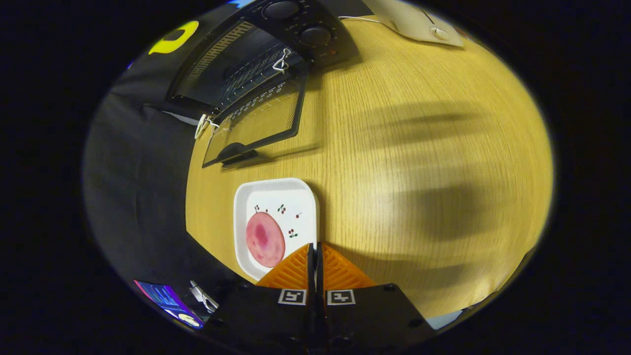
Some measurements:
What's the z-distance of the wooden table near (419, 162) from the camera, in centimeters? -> Roughly 11.8 centimeters.
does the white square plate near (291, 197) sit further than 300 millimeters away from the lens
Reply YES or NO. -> NO.
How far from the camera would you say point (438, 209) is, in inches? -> Roughly 4.1 inches.
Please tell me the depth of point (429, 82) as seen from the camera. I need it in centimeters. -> Roughly 11.3 centimeters.
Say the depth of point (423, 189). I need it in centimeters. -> Roughly 11.3 centimeters.
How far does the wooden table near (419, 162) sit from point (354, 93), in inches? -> Roughly 4.8 inches.
